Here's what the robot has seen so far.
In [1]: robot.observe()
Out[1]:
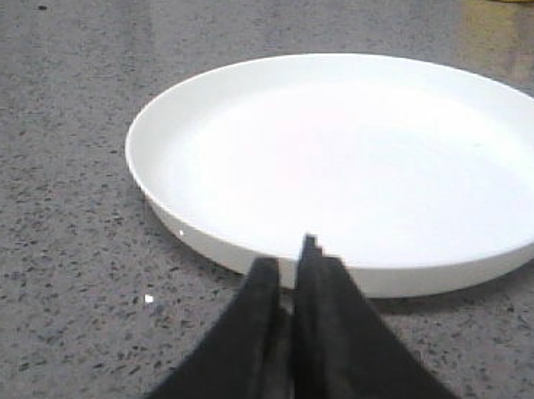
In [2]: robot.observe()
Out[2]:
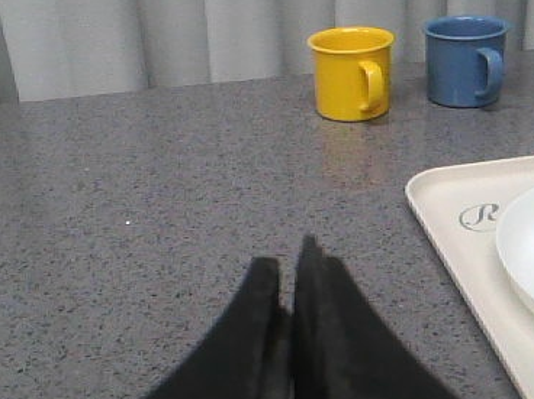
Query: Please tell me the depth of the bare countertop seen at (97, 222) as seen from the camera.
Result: Roughly 50.2 centimetres
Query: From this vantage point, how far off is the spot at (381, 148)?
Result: Roughly 57.2 centimetres
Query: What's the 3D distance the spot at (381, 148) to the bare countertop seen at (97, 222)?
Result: Roughly 22.8 centimetres
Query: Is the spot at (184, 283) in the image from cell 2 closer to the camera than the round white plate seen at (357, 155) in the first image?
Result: No
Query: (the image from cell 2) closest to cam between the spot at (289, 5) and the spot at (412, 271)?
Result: The spot at (412, 271)
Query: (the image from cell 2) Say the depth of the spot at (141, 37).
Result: Roughly 72.9 centimetres
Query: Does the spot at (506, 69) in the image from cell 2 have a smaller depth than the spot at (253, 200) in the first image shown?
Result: No
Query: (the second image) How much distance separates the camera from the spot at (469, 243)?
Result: Roughly 43.2 centimetres
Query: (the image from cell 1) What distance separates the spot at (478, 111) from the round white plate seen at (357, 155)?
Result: Roughly 6.7 centimetres
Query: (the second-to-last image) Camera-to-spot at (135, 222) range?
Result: Roughly 27.0 centimetres
